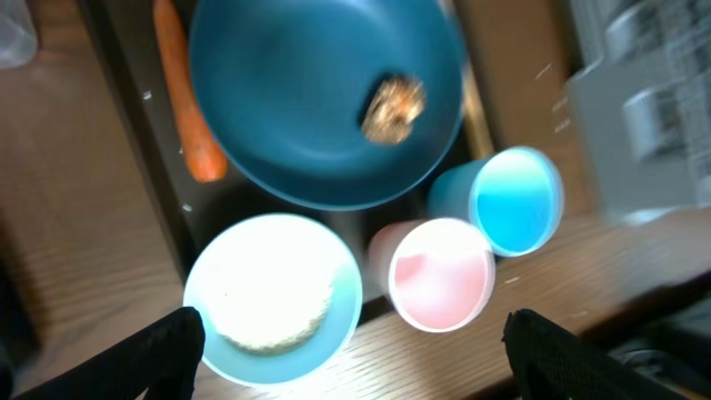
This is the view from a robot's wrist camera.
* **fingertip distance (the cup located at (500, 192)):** 24.2 cm.
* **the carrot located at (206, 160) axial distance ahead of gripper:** 16.7 cm.
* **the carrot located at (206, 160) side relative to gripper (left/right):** Left.
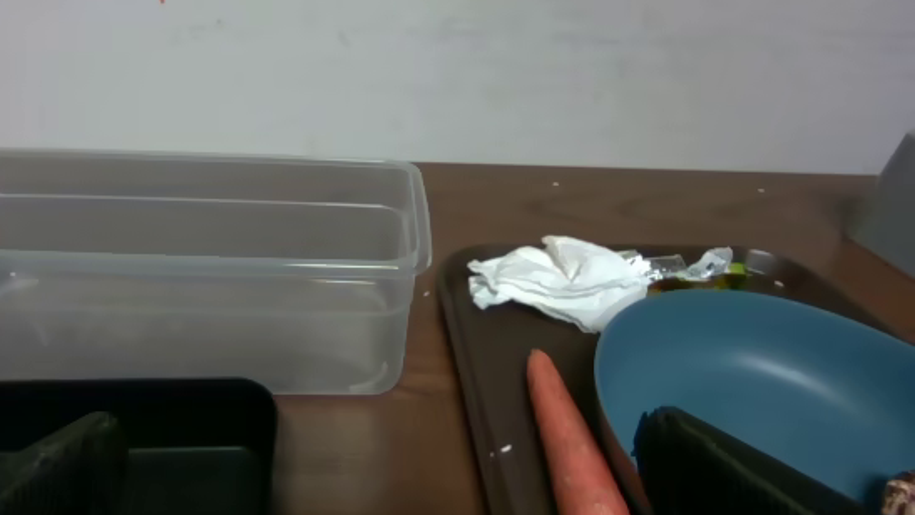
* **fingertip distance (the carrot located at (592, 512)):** 17.9 cm.
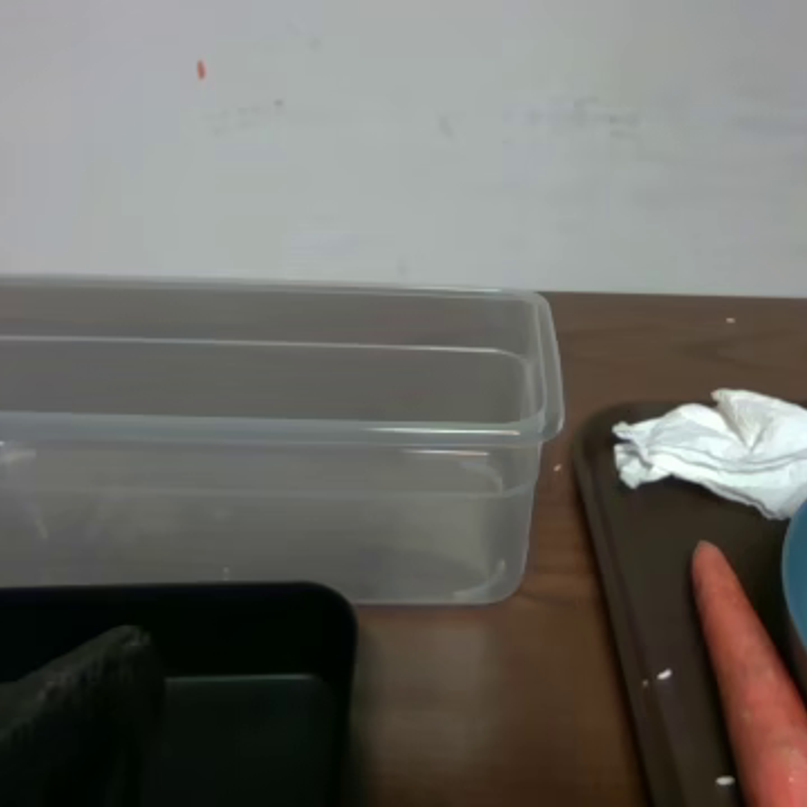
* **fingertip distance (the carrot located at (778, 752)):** 17.9 cm.
